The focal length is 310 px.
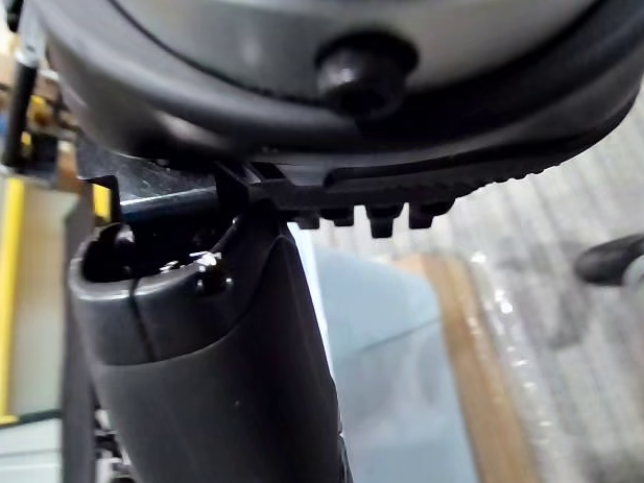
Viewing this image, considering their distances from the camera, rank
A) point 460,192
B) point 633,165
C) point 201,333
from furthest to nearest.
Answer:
point 633,165, point 460,192, point 201,333

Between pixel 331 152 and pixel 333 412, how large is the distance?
69 mm

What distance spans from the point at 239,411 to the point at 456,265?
690 millimetres

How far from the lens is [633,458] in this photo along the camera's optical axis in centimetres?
48.9

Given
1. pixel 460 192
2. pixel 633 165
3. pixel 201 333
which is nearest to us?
pixel 201 333

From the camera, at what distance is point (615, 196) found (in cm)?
51.9

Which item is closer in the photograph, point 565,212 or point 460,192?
point 460,192

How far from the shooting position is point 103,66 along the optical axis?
0.170 ft

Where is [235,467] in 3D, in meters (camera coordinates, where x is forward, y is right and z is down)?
(0.066, -0.018, 0.048)

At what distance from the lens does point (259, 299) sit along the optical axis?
0.210 feet

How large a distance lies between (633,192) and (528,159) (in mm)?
644

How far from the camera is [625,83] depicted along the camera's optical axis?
57 millimetres

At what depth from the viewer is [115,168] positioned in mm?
65

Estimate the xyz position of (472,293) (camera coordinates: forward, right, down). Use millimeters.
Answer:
(653, 314, 109)

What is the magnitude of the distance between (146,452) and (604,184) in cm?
70.9

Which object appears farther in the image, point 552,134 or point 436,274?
point 436,274

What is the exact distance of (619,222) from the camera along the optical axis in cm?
51.5

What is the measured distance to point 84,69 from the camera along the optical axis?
0.174 ft

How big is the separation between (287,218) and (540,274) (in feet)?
2.15

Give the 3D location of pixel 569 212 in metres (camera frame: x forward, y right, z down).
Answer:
(0.557, 0.441, -0.052)

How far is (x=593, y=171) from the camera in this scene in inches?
21.22

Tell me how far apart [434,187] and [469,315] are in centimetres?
65.8
